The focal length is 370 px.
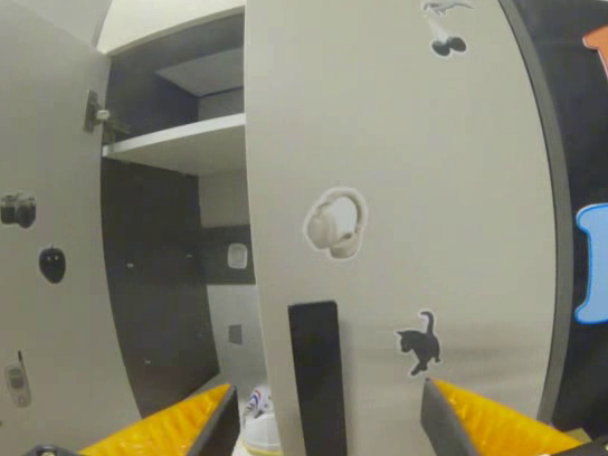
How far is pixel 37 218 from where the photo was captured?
28.5 centimetres

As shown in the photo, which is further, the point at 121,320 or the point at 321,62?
the point at 121,320

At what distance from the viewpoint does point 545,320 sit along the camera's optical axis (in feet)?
0.813

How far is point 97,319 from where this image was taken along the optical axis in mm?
356

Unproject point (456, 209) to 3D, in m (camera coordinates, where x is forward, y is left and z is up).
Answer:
(0.255, -0.116, 0.017)

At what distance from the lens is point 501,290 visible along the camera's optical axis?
25.2cm

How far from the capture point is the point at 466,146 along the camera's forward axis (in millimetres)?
256

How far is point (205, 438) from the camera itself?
97mm

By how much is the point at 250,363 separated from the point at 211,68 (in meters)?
0.610

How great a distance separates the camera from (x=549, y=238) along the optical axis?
0.251 meters

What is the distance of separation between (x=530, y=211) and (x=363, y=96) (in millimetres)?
173

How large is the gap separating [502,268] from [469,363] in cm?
9.3

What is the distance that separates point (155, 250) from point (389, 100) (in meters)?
0.414

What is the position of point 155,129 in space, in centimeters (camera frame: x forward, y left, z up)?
(51.5, 23.6, 17.9)

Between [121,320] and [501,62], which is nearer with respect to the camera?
[501,62]

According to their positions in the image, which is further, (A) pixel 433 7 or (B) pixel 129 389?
(B) pixel 129 389

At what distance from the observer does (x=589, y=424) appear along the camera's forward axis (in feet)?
1.947

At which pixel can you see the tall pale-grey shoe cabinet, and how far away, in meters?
(189,148), 0.448 meters
